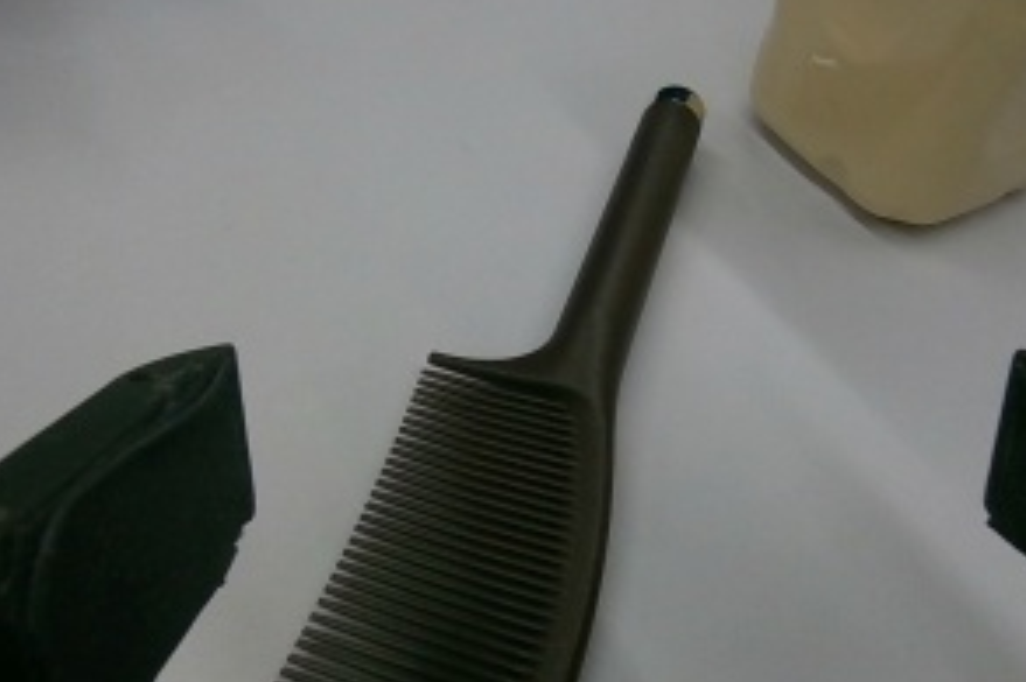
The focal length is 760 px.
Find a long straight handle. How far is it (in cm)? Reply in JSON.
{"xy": [586, 351], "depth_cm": 17.7}
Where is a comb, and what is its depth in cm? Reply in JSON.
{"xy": [435, 655], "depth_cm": 13.7}
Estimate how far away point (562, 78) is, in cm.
27.3
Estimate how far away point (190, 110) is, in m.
0.249
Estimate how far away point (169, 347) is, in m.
0.187
